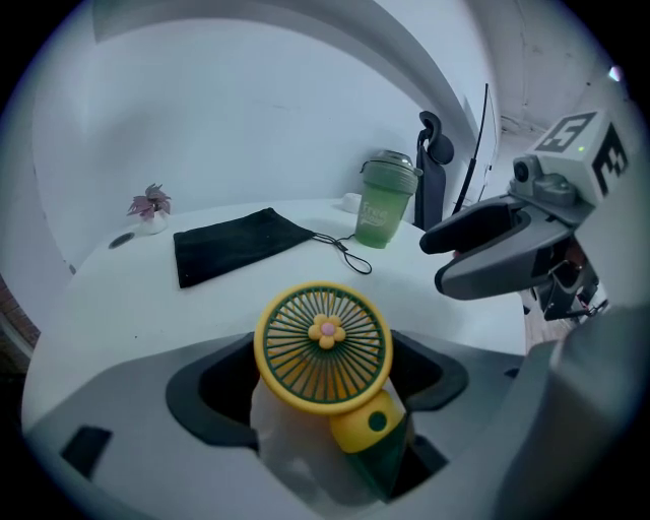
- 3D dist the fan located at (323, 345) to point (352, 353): 0.9 in
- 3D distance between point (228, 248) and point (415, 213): 21.1 in
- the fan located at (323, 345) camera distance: 3.3 in
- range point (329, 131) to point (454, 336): 24.7 in
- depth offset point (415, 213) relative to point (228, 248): 10.8 in
